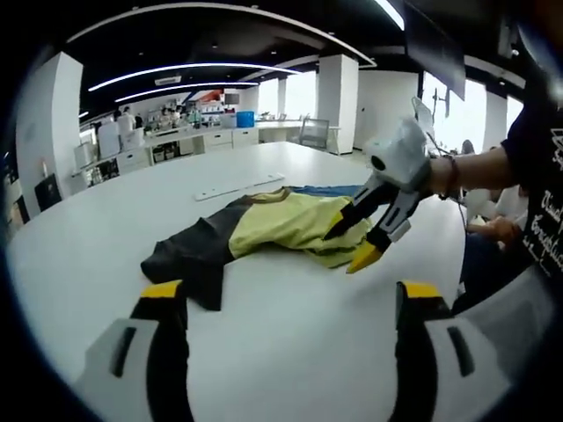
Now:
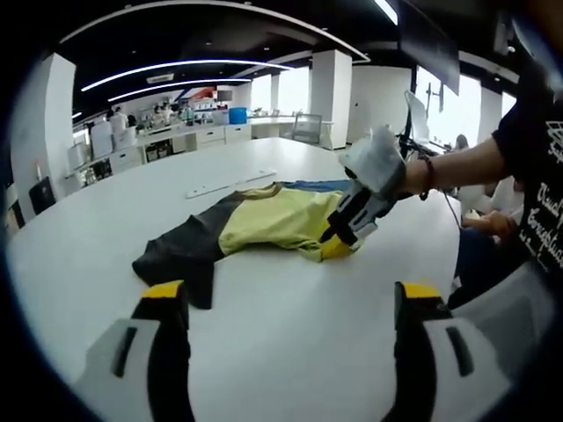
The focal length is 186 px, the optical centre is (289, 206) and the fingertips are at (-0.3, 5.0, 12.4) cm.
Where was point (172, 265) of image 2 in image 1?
[181, 267]
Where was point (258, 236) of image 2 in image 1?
[268, 239]
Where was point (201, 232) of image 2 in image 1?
[210, 235]
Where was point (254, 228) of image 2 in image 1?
[264, 231]
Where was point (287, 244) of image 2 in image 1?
[297, 248]
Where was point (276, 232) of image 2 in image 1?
[286, 236]
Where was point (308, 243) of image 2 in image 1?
[317, 247]
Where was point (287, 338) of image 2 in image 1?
[294, 340]
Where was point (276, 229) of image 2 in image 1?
[286, 233]
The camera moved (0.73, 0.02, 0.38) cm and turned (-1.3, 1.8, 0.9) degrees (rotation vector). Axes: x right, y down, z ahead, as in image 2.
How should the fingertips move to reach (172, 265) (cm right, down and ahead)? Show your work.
Match in image 1: (181, 267)
Lens distortion: too large to triangulate
Depth by eye ≈ 23.1 cm
Right of the camera ≈ -17.6 cm
Down from the camera ≈ 9.0 cm
Offset = (right, down, depth) − fingertips = (-17.6, 9.0, 23.1) − (-0.3, 5.0, 12.4) = (-17.3, 4.0, 10.7) cm
Would closing now pinch that exact spot? no
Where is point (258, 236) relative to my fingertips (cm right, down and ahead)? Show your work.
Match in image 1: (268, 239)
Lens distortion: small
Without the rotation = (268, 239) rotated by (1.3, -1.8, -0.9) degrees = (263, 235)
Parallax in x = 263 − 258 = 5 px, too small to triangulate
Depth by eye ≈ 29.5 cm
Right of the camera = (x − centre x) × depth / focal length = (258 − 289) × 29.5 / 186 = -4.9 cm
Down from the camera = (y − centre y) × depth / focal length = (236 − 206) × 29.5 / 186 = 4.8 cm
Offset = (right, down, depth) − fingertips = (-4.9, 4.8, 29.5) − (-0.3, 5.0, 12.4) = (-4.6, -0.2, 17.1) cm
Would closing now pinch that exact spot? no
